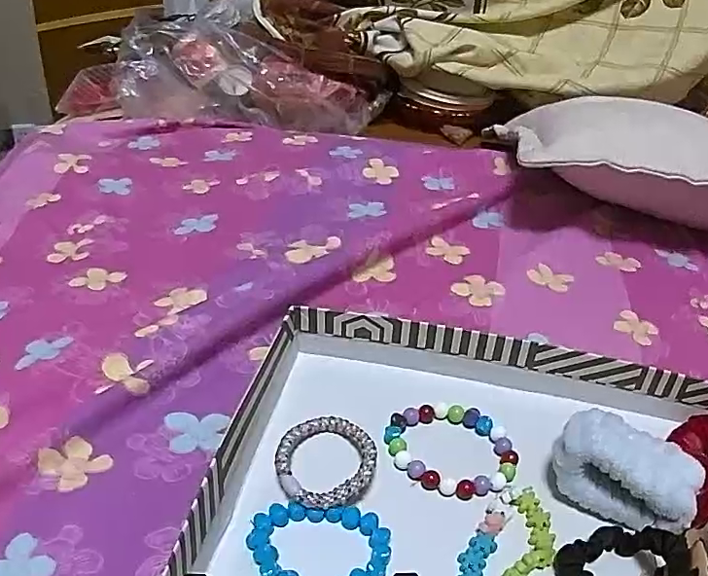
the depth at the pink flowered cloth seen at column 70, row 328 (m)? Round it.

0.40 m.

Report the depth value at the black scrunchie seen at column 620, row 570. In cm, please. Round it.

25 cm.

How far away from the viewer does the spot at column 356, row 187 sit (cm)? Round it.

61 cm.

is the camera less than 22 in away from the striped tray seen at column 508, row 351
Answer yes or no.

Yes.

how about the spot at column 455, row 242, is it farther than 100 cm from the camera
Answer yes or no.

No.

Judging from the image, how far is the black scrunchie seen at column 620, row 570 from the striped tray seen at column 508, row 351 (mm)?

143 mm.

